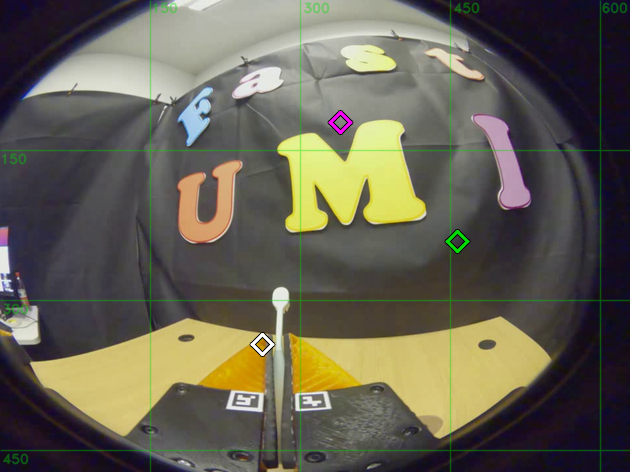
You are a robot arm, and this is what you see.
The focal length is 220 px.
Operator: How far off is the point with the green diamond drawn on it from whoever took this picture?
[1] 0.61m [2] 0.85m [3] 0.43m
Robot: [3] 0.43m
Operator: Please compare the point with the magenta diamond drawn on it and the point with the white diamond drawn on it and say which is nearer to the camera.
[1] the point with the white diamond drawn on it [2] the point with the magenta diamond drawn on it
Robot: [1] the point with the white diamond drawn on it
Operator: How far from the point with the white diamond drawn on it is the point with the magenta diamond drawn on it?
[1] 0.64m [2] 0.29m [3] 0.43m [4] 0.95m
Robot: [1] 0.64m
